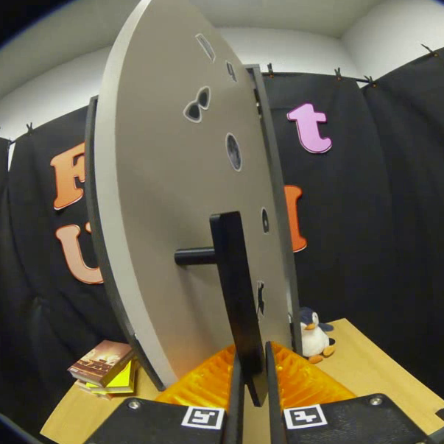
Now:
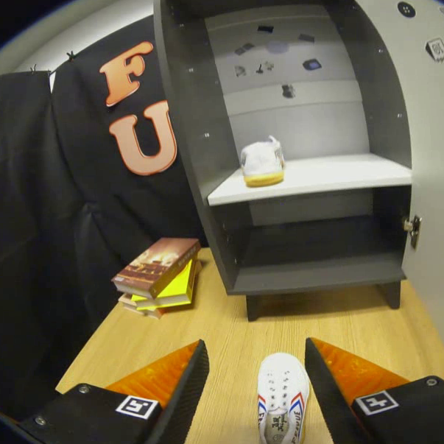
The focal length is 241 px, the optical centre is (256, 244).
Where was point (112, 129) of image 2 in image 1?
[58, 233]
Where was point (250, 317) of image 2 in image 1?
hidden
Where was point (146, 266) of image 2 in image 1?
[94, 363]
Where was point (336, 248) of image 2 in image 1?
hidden
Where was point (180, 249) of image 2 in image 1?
[120, 352]
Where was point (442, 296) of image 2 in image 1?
hidden
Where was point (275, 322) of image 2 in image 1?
hidden
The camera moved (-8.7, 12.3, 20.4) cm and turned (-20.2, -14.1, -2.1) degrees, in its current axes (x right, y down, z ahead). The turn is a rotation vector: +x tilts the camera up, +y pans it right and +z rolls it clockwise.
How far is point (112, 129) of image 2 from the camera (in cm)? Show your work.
Same point in image 1: (58, 233)
Lens distortion: too large to triangulate
Depth ~ 68.0 cm
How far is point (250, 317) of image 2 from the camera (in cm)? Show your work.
Same point in image 1: hidden, so can't triangulate
Depth ~ 51.6 cm
